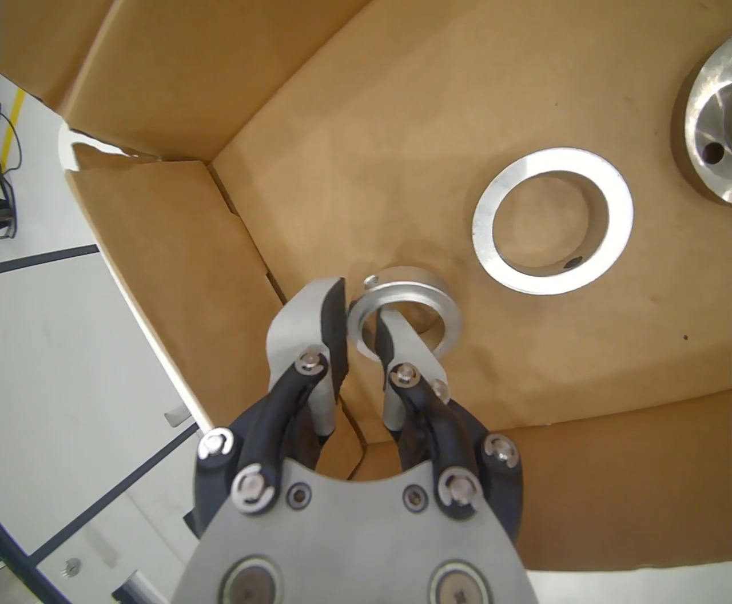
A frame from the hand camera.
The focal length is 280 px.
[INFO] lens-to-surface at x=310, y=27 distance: 10.5 centimetres
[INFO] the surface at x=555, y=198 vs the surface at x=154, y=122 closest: The surface at x=555, y=198
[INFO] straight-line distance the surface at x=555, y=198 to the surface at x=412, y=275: 6.1 centimetres
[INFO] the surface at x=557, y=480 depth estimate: 10.6 centimetres
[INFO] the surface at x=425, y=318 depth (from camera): 13.2 centimetres
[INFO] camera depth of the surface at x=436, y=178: 11.4 centimetres
